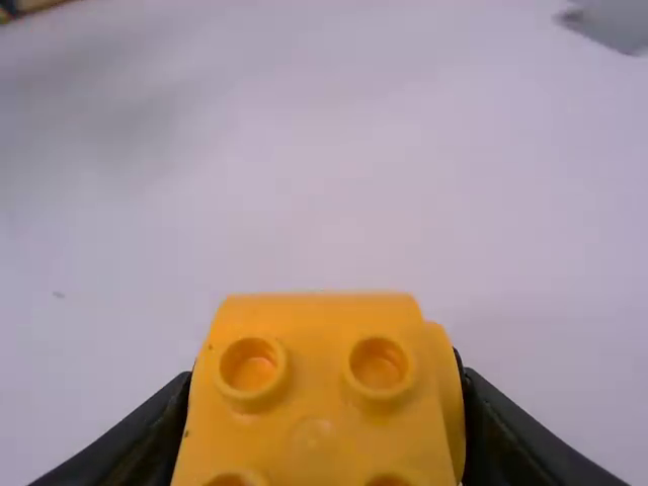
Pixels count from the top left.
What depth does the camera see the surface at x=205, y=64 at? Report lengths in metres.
Depth: 0.302 metres.
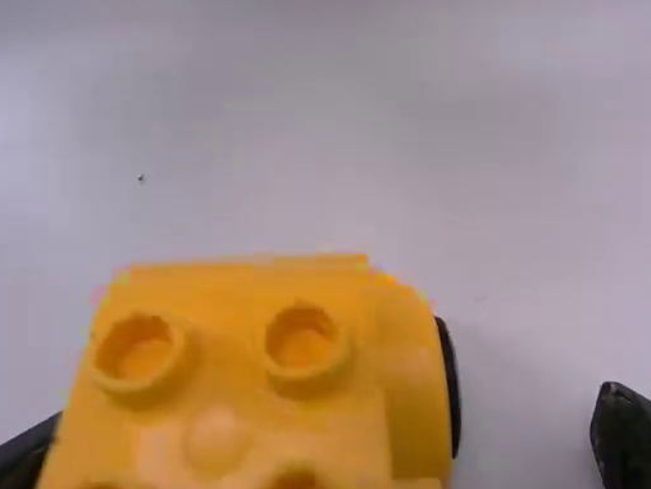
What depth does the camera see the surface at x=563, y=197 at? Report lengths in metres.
Depth: 0.146 metres.
